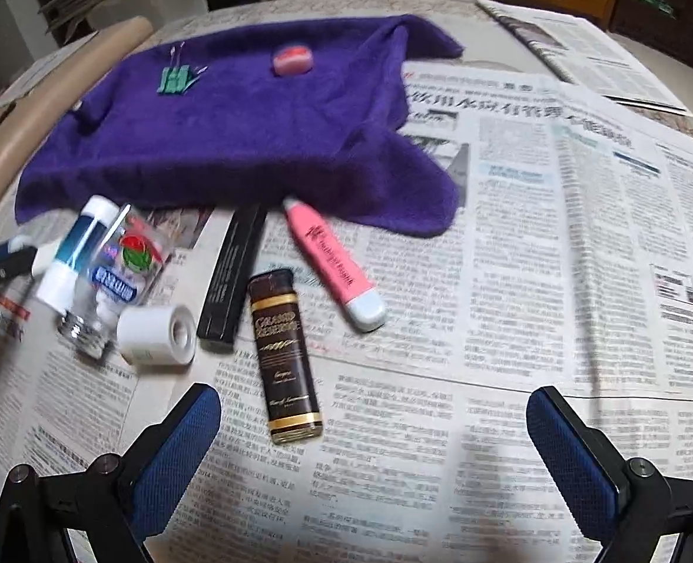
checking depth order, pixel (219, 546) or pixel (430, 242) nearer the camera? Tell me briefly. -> In the depth comparison of pixel (219, 546) and pixel (430, 242), the closer one is pixel (219, 546).
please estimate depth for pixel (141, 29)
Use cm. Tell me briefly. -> The distance between the lens and pixel (141, 29) is 44.0 cm.
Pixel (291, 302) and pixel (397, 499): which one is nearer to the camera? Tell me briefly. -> Between pixel (397, 499) and pixel (291, 302), the nearer to the camera turns out to be pixel (397, 499).
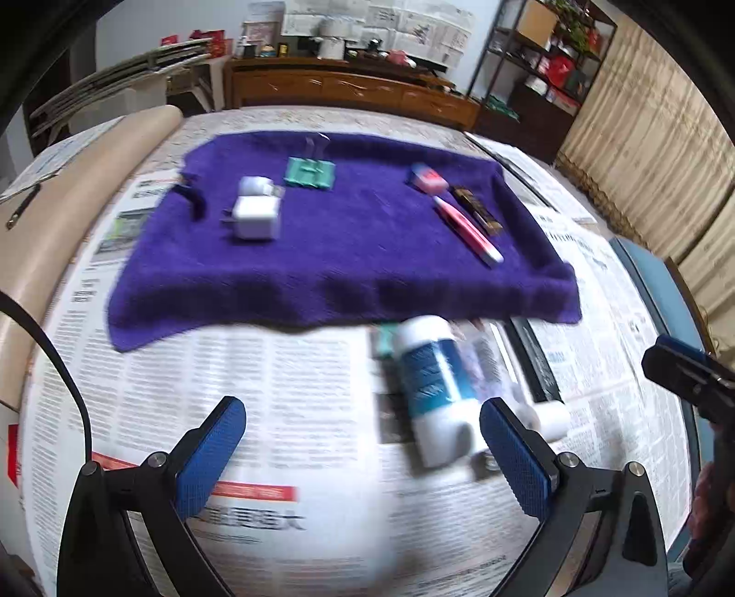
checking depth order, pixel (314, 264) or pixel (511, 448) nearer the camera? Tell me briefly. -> In the depth comparison of pixel (314, 264) and pixel (511, 448), the closer one is pixel (511, 448).
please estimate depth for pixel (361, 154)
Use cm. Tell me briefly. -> The distance between the lens and pixel (361, 154) is 27.6 cm.
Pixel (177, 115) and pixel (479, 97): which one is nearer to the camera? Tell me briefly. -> Between pixel (479, 97) and pixel (177, 115), the nearer to the camera turns out to be pixel (177, 115).
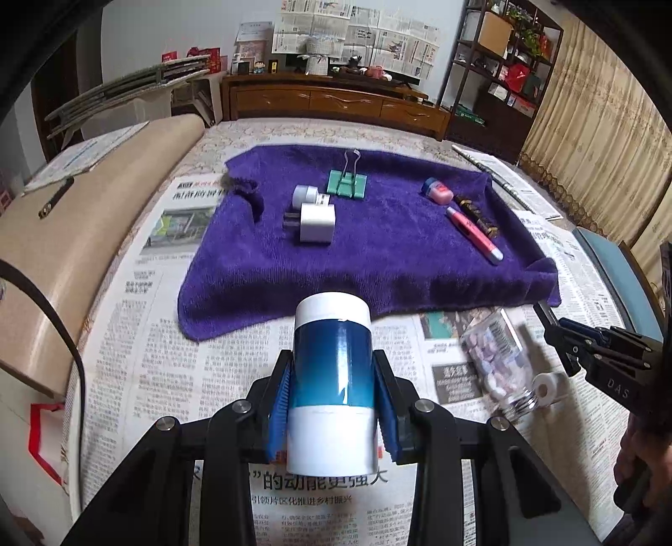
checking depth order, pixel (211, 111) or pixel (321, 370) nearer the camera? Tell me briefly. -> In the depth comparison of pixel (211, 111) and pixel (321, 370), the closer one is pixel (321, 370).
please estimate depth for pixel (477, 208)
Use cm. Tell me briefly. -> The distance between the lens and pixel (477, 208) is 30.0 cm.
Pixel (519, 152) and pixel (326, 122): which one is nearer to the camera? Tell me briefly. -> Between pixel (326, 122) and pixel (519, 152), the nearer to the camera turns out to be pixel (326, 122).
